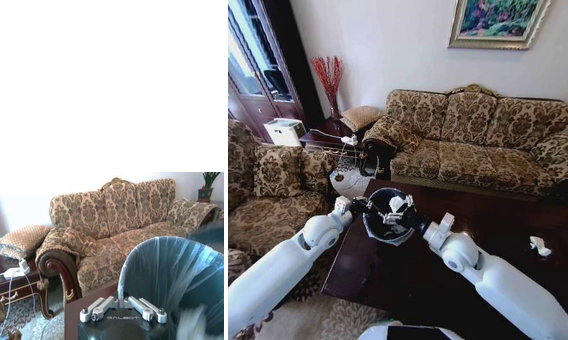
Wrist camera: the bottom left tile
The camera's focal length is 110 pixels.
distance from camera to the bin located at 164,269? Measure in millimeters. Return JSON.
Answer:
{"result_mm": 258}
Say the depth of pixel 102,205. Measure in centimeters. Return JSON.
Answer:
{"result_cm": 171}
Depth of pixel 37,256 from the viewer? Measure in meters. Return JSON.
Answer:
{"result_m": 1.03}
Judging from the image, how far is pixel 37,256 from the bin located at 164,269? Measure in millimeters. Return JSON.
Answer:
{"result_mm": 1111}
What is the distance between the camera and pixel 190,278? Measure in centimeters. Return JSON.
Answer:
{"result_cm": 25}
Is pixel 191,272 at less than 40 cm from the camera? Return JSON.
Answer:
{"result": true}
